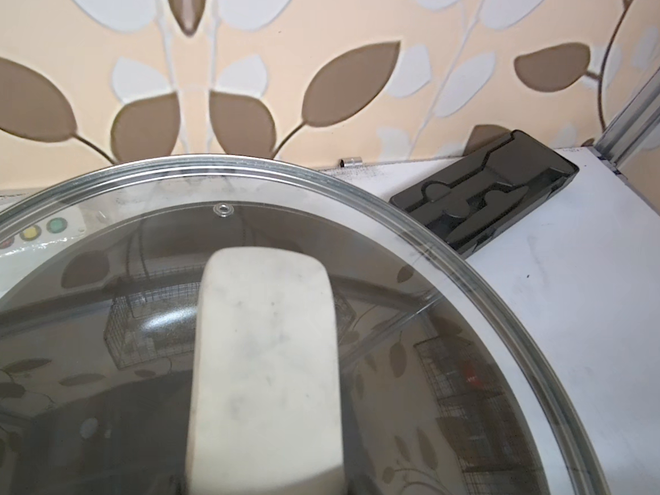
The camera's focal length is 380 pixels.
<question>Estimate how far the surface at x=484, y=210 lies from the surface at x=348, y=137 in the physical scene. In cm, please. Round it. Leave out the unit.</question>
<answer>17</answer>
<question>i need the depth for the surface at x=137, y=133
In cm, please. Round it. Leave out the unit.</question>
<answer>39</answer>
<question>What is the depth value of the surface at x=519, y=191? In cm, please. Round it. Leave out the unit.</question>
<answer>47</answer>
